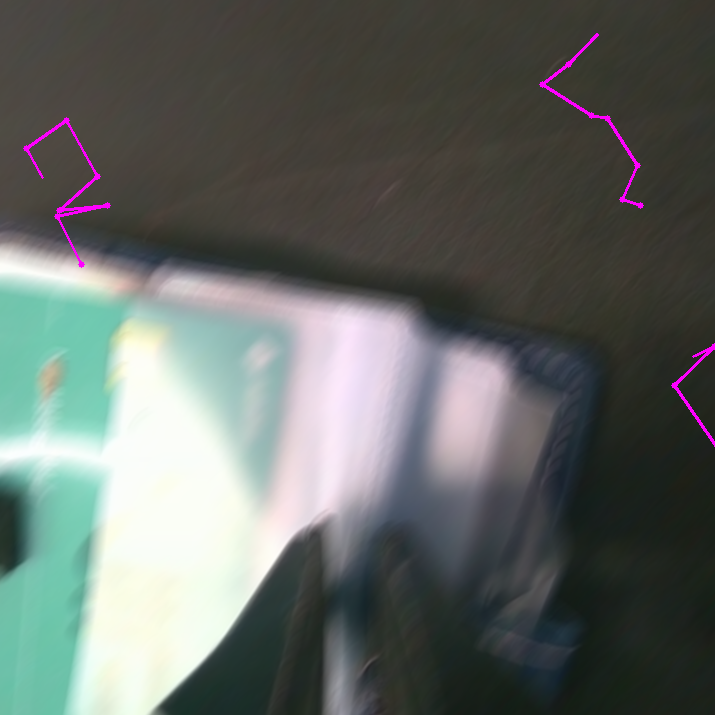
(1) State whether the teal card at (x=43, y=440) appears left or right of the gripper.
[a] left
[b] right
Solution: [a] left
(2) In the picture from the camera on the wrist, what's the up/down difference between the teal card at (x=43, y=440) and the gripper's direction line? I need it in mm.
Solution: Up: 13 mm.
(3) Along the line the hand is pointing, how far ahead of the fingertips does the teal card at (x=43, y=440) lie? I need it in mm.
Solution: 14 mm.
